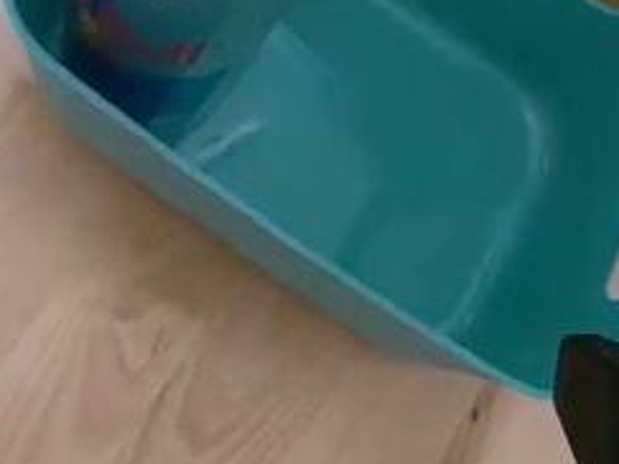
Is point [245, 116] or point [182, 195] the nearer one?
[A] point [182, 195]
[B] point [245, 116]
Answer: A
Q: distance between point [245, 116] and point [564, 121]?
[A] 5.9 centimeters
[B] 12.4 centimeters
Answer: B
Which has the larger distance to the camera, point [202, 411] or point [564, 121]?
[A] point [202, 411]
[B] point [564, 121]
Answer: B
Say the depth of point [398, 85].
[A] 133.8 centimeters
[B] 65.4 centimeters
[C] 32.0 centimeters
[D] 273.6 centimeters
Answer: C
Now find how far point [281, 14] is from point [202, 411].
[A] 24.1 centimeters
[B] 14.7 centimeters
Answer: B
Point [398, 85] to point [182, 195], how far?
[A] 8.2 centimeters
[B] 11.6 centimeters
Answer: B
Can you tell how far point [250, 353] is from the camera?
[A] 28.2 centimeters
[B] 8.3 centimeters
[C] 51.9 centimeters
[D] 15.3 centimeters
Answer: A
